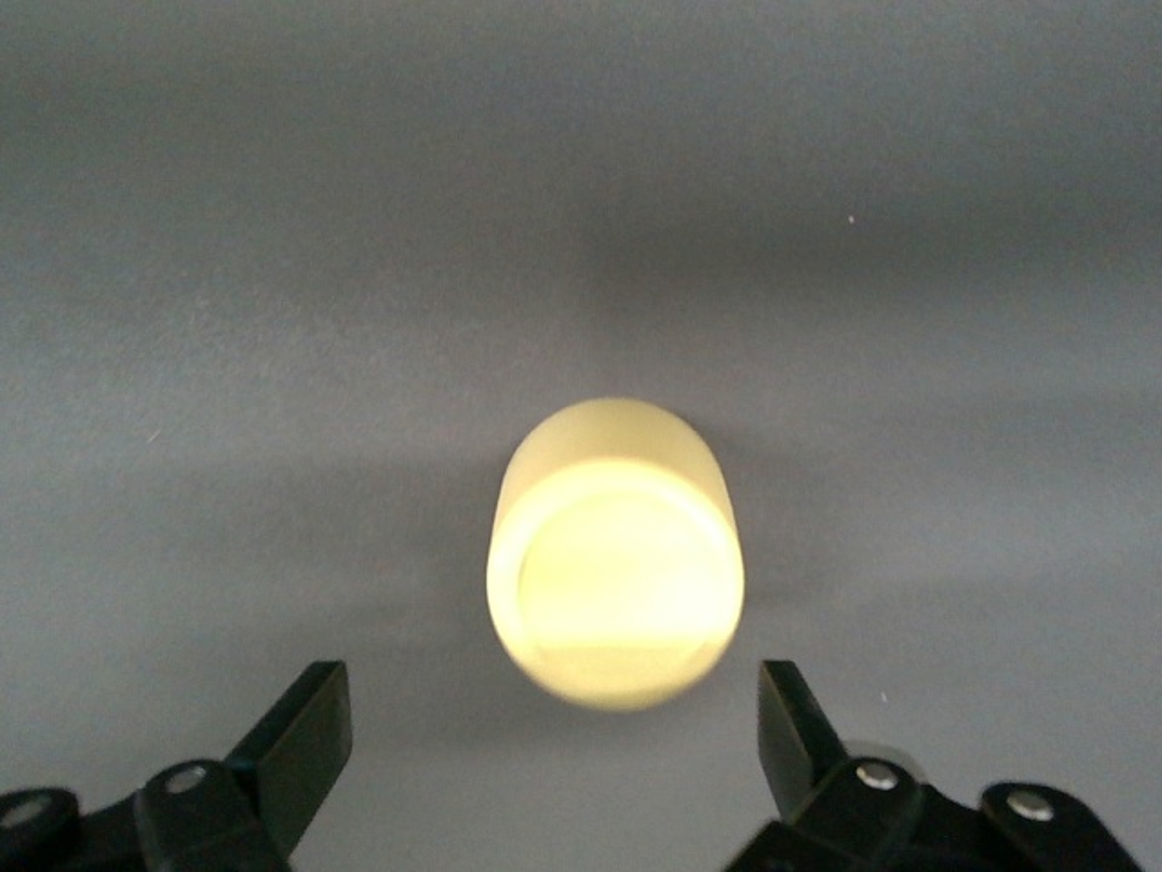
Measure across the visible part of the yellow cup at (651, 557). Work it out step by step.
True span ≈ 5.6 cm
Edges: (493, 538), (742, 569)
Span in the image = √((742 - 493)² + (569 - 538)²) = 251 px
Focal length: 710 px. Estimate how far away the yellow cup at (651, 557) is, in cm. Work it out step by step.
Depth = focal length × true span / span in the image = 710 × 5.6 / 251 = 15.8 cm
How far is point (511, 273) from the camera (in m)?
0.23
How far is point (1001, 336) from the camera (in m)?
0.23
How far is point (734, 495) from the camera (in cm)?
24.1
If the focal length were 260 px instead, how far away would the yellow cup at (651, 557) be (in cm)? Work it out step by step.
Depth = focal length × true span / span in the image = 260 × 5.6 / 251 = 5.8 cm
